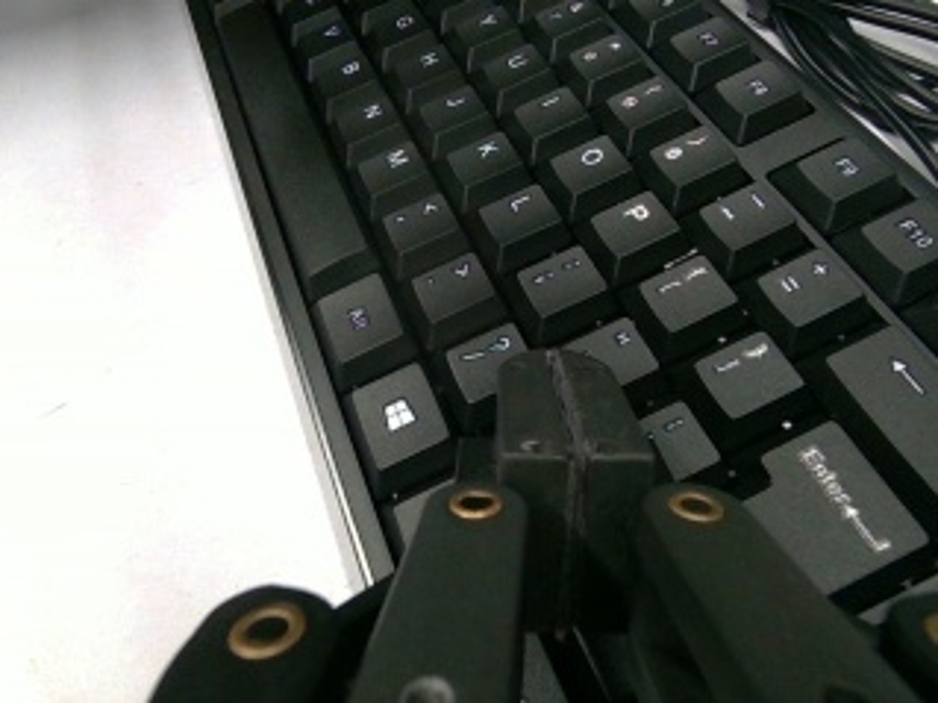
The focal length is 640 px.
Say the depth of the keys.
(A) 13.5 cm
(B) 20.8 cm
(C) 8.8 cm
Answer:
(A)
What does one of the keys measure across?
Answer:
1.7 cm.
